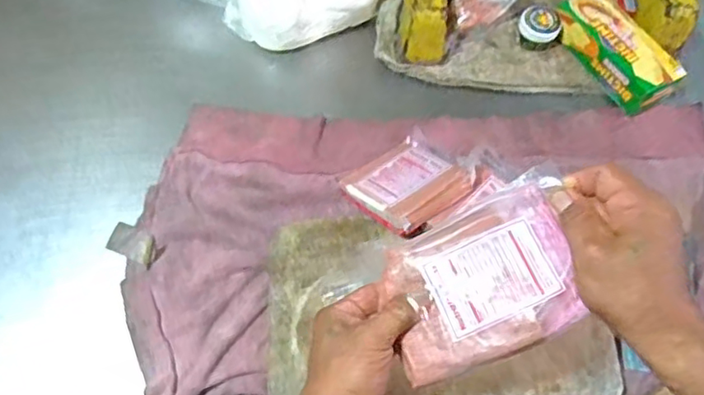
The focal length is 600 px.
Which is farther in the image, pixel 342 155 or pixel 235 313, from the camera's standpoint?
pixel 342 155

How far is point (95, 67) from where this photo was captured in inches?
28.29

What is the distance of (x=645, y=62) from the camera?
28.80 inches

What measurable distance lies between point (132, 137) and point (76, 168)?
7.2cm

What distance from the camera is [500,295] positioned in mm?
434

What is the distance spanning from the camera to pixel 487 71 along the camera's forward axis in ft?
2.531

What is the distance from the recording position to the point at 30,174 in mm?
663

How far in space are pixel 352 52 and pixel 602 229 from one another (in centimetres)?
45.2

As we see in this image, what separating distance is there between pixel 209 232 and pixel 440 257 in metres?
0.281

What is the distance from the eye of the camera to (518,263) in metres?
0.440

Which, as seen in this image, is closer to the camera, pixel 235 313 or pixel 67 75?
pixel 235 313

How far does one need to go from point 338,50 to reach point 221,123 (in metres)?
0.183

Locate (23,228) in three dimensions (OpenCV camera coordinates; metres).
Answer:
(-0.352, 0.033, 0.627)

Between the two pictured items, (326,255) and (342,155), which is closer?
(326,255)

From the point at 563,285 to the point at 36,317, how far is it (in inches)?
19.82

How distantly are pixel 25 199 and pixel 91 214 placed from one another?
8.0 centimetres

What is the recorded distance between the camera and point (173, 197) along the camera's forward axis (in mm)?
655

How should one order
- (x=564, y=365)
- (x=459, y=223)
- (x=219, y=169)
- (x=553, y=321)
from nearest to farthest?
1. (x=553, y=321)
2. (x=459, y=223)
3. (x=564, y=365)
4. (x=219, y=169)

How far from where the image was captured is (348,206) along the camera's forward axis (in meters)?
0.651

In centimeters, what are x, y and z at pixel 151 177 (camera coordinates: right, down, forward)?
(-22.6, -2.3, 67.0)

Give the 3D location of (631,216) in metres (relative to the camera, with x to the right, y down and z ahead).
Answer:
(0.180, 0.013, 0.398)

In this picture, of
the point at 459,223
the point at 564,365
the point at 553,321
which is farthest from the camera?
the point at 564,365

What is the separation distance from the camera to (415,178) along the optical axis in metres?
0.637
